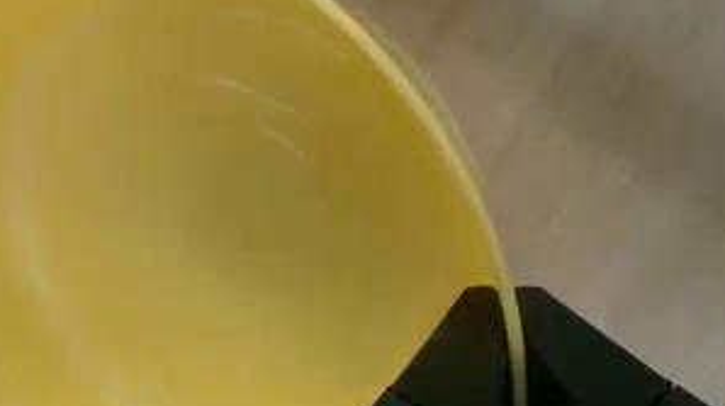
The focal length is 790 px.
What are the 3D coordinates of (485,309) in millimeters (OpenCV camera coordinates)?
(15, 13, 95)

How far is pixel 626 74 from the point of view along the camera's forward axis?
12.0 centimetres

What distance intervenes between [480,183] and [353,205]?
0.022m

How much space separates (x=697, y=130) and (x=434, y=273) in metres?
0.048

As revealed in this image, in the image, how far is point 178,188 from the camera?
0.144 meters

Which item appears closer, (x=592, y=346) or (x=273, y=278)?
(x=592, y=346)

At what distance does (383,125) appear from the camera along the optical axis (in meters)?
0.124

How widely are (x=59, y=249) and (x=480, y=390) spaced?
101 mm

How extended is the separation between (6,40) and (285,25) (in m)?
0.045

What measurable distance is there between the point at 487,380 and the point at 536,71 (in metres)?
0.063

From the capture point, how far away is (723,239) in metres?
0.122

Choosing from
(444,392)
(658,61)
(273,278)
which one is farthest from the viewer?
(273,278)

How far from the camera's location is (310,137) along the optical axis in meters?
0.132

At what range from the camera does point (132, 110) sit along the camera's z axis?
5.51 inches

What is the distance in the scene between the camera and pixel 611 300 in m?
0.131

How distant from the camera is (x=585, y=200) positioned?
127 millimetres

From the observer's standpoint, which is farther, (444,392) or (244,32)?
(244,32)

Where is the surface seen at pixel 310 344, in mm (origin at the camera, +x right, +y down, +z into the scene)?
(-9, 26, 145)

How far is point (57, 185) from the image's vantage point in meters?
0.147

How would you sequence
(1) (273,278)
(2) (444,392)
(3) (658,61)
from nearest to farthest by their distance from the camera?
(2) (444,392), (3) (658,61), (1) (273,278)

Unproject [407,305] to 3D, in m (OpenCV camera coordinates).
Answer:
(0.008, 0.017, 0.135)
